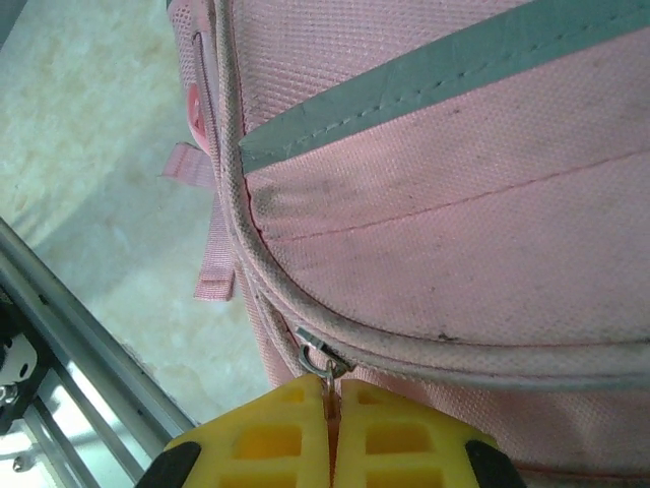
Need depth of the strap at (215, 245) from the camera. Answer: 24.3 cm
Based on this photo, what's the distance between the strap at (215, 245) and the pink backpack at (457, 234)? Answer: 19.0 cm
Find the depth of the pale table at (92, 122). Answer: 33.7 cm
dist the metal rail at (82, 347) to the point at (438, 137)? Answer: 29.1 cm
Estimate how far from the lens the pink backpack at (457, 234) is. Answer: 7.6 cm
What's the distance from my viewpoint to the metal rail at (82, 347)? Answer: 27.7 cm
